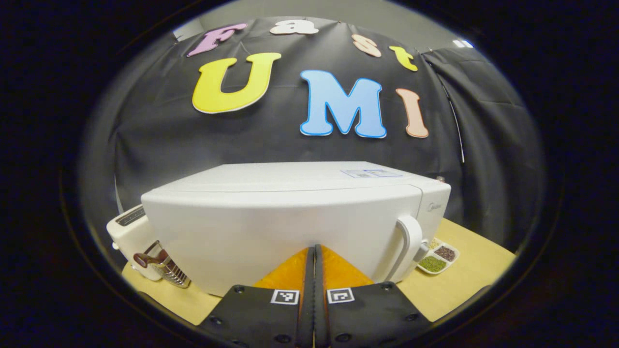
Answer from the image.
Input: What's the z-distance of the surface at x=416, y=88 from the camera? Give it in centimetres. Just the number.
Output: 61.4
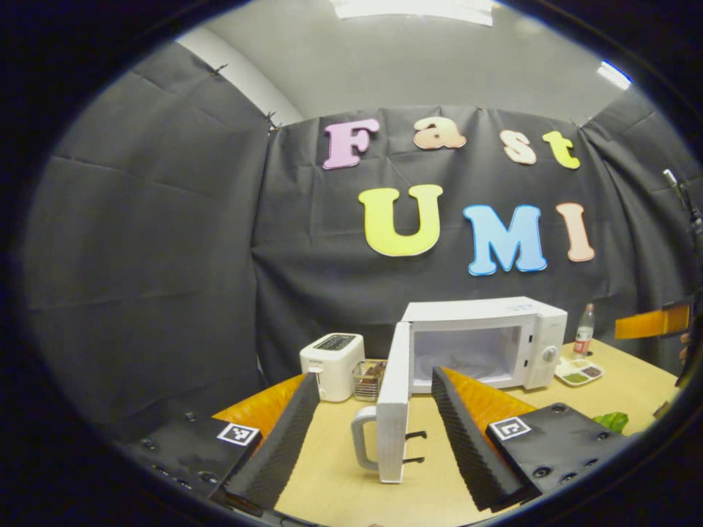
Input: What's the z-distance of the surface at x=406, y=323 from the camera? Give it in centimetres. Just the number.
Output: 51.9
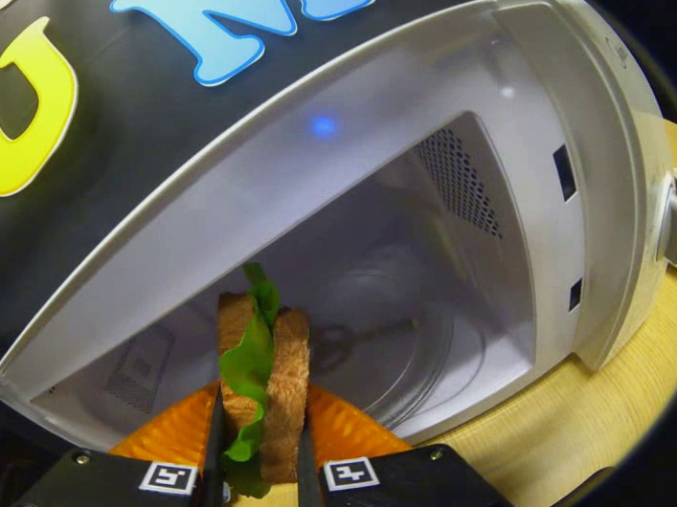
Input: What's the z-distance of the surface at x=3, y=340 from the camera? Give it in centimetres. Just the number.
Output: 30.4
